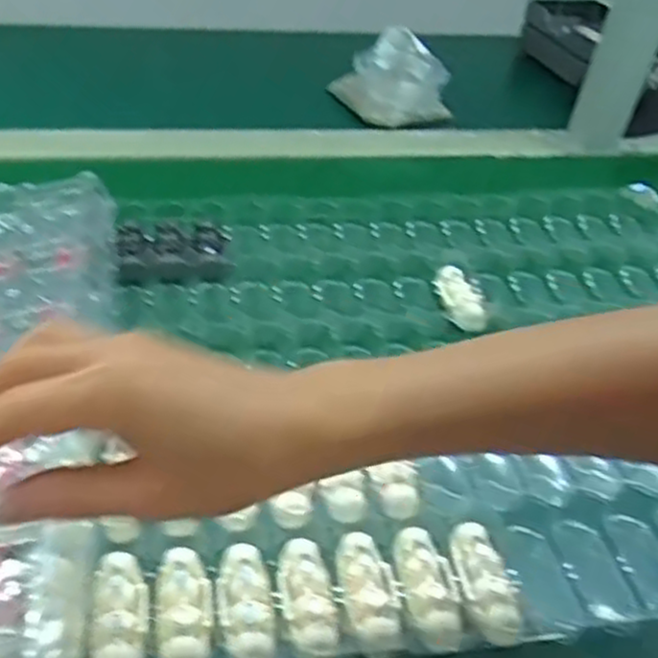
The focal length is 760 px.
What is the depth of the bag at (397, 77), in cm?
80.7
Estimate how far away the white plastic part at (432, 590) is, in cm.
38.7
